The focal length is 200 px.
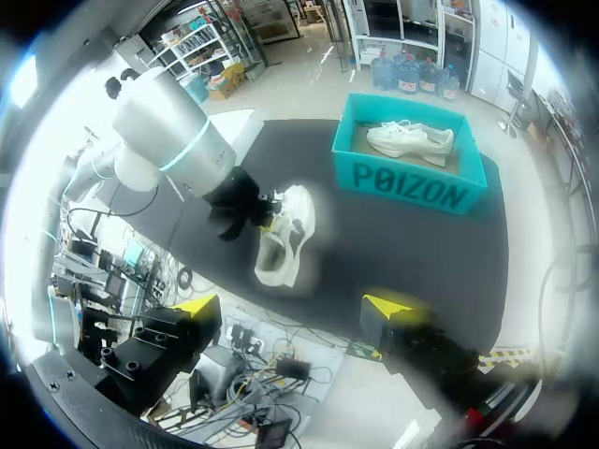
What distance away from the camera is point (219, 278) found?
1.893 feet

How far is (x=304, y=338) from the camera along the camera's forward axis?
1029 mm

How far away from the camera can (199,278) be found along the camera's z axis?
151.1 cm

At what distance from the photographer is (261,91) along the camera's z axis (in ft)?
7.82

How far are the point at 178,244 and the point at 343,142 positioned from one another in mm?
694

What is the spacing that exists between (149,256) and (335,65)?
357.9cm

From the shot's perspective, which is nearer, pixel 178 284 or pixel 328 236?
pixel 328 236

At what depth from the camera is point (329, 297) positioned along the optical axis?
0.47m

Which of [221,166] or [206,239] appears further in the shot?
[206,239]

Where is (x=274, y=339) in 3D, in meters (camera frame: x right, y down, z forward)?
(-0.111, 0.675, 1.054)

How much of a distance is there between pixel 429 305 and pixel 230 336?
3.771ft

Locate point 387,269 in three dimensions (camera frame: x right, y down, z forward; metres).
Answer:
(0.235, 0.107, 0.448)

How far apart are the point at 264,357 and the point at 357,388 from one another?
1.994 feet

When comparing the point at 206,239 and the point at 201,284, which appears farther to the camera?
the point at 201,284

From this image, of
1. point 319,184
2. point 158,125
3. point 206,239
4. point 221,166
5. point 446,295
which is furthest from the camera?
point 206,239

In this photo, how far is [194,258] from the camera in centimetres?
63.5

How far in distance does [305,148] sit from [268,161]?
0.14m

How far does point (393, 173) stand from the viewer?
413mm

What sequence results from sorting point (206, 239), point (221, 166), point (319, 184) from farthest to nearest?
point (206, 239)
point (319, 184)
point (221, 166)

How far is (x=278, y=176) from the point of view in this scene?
2.135 ft

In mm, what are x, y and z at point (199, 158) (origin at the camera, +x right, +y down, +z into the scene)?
(-116, -85, 216)

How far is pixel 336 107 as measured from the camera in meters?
1.80

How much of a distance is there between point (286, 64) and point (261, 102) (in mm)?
1333
